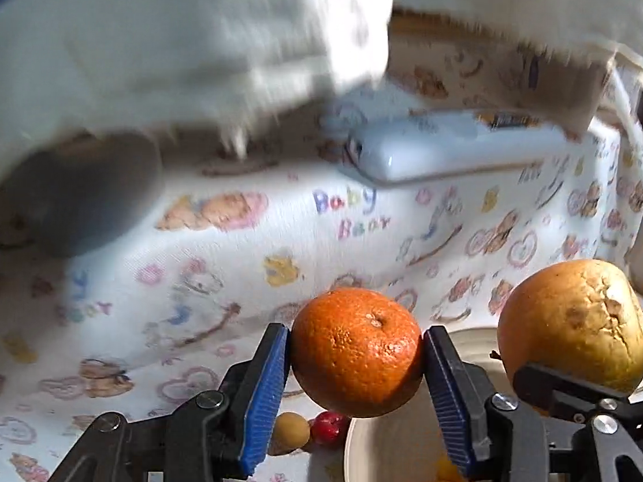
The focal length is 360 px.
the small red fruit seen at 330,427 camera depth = 8 inches
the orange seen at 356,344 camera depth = 4 inches
